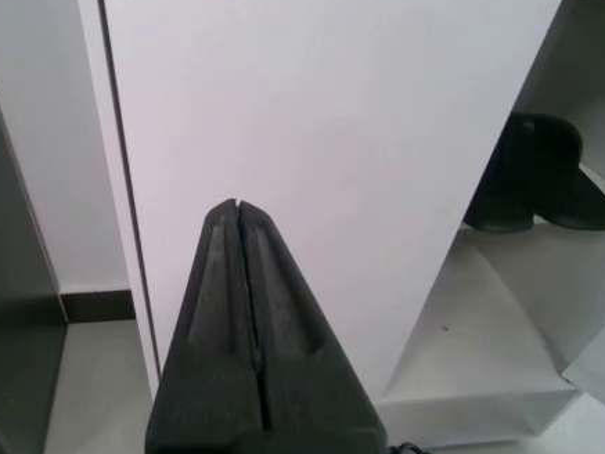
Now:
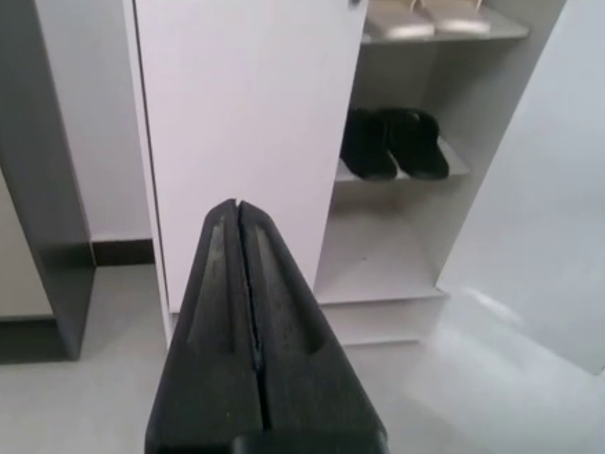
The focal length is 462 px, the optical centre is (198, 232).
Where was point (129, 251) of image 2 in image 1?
[109, 303]
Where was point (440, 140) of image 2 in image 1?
[582, 165]
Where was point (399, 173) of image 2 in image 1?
[535, 219]
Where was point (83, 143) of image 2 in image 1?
[40, 165]
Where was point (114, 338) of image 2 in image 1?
[89, 436]
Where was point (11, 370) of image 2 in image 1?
out of view
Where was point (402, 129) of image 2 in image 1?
[521, 146]
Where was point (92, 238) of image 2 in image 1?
[60, 290]
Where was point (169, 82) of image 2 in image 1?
[163, 70]
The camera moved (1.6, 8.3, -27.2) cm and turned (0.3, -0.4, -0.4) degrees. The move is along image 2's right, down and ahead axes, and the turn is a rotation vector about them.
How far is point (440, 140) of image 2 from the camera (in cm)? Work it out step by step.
In image 1: (582, 165)
Lens distortion: small
With the camera's turn undone = (582, 165) rotated by (-0.3, 0.4, 0.4) degrees = (588, 170)
Shift in x = 588 - 440 = 148 px
Pixels from centre = 588 - 198 = 390 px
Depth = (focal length · move right - pixels from centre · move ahead) / shift = (462 · 1.6 - 390 · (-27.2)) / 148 = (739.2 - (-10608)) / 148 = 11347.2 / 148 = 76.7 cm
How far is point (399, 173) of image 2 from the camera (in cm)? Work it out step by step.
In image 1: (535, 219)
Lens distortion: small
With the camera's turn undone = (535, 219) rotated by (-0.3, 0.4, 0.4) degrees = (540, 224)
Shift in x = 540 - 399 = 141 px
Pixels from centre = 540 - 198 = 342 px
Depth = (focal length · move right - pixels from centre · move ahead) / shift = (462 · 1.6 - 342 · (-27.2)) / 141 = (739.2 - (-9302.4)) / 141 = 10041.6 / 141 = 71.2 cm
